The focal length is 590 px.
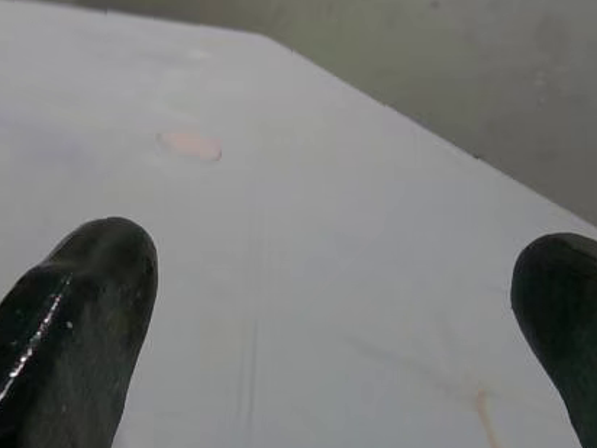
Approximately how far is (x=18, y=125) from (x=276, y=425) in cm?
27.8

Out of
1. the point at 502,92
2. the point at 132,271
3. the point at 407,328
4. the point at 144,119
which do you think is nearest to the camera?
the point at 132,271

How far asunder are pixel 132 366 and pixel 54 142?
1.058 feet

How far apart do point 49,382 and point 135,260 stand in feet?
0.101

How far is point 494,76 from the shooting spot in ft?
3.112

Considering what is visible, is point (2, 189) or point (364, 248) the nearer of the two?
point (2, 189)

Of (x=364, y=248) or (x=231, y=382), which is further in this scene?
(x=364, y=248)

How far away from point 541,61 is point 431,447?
2.675ft

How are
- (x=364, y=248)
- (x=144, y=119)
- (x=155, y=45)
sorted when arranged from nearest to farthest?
(x=364, y=248)
(x=144, y=119)
(x=155, y=45)

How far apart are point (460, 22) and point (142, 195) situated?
0.786m

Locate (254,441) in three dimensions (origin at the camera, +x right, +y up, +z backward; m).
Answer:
(-0.016, -0.078, -0.213)

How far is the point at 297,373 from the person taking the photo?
253mm

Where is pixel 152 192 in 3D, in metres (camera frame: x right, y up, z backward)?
(-0.089, 0.019, -0.361)

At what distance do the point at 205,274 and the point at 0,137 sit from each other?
6.81 inches

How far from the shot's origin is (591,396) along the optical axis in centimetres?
8.3

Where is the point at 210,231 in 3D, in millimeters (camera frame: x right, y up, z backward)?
(-50, -5, -340)

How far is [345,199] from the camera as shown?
446 mm

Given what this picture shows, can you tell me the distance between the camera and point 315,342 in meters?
0.276

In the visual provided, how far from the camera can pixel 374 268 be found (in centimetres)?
35.9

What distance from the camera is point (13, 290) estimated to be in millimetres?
72

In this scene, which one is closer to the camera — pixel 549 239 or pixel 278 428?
pixel 549 239

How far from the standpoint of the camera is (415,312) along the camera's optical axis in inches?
12.89

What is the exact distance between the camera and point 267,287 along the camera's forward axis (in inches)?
12.00
